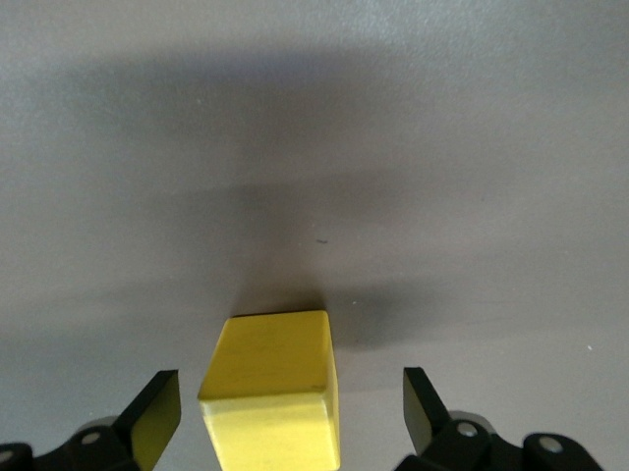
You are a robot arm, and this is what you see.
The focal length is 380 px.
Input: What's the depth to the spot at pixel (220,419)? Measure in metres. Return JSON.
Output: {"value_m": 0.147}
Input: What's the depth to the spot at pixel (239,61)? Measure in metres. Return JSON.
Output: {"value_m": 0.139}
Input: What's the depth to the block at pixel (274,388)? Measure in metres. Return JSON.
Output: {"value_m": 0.145}
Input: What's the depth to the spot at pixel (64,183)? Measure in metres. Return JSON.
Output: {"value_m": 0.162}
